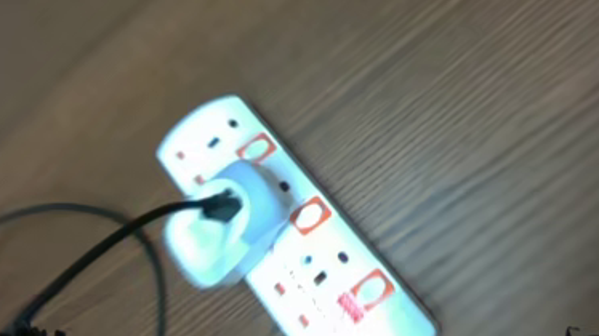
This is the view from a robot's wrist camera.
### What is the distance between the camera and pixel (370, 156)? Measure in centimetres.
Looks like 31.8 cm.

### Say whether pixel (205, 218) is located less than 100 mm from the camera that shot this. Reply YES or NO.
NO

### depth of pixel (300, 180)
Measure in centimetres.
Its depth is about 31.1 cm.

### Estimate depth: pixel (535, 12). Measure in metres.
I'd estimate 0.297 m.

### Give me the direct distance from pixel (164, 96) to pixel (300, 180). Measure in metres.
Around 0.138 m, point to point.

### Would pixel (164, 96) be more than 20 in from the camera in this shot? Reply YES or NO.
NO

